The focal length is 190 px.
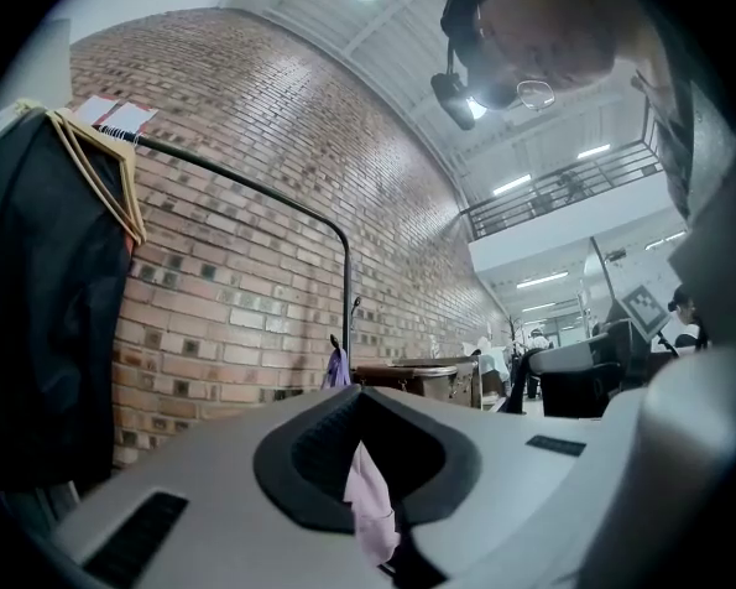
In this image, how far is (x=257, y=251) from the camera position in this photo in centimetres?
62.3

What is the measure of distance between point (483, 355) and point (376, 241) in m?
0.88

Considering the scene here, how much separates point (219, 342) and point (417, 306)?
1.21 m

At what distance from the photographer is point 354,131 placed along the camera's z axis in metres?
1.39

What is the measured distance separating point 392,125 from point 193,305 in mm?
3410

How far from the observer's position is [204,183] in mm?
498

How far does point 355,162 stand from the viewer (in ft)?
4.08

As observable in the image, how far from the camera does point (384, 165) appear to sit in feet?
5.26

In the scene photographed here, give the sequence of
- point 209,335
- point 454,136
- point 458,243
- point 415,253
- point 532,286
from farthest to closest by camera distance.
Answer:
point 532,286 > point 454,136 > point 458,243 > point 415,253 > point 209,335

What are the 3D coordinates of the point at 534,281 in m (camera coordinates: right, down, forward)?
(4.465, -0.336, 4.072)

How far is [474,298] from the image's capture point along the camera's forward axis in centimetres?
278.0

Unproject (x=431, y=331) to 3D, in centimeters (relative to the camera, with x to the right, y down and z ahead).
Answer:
(50.0, 29.0, 143.3)

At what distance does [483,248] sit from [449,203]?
1.13 metres

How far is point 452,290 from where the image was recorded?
203.6 centimetres

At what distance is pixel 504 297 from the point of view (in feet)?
15.93

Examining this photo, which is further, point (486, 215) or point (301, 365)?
point (486, 215)

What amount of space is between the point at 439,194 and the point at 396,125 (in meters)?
1.41

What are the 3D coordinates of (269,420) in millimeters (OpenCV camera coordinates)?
(-41, 53, 65)

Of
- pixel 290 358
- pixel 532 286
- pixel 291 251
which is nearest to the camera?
pixel 290 358

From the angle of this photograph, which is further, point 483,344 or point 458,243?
point 458,243

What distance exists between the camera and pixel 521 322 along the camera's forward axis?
5.22 metres

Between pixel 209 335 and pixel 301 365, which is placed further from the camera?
pixel 301 365

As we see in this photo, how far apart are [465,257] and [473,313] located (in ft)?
3.41
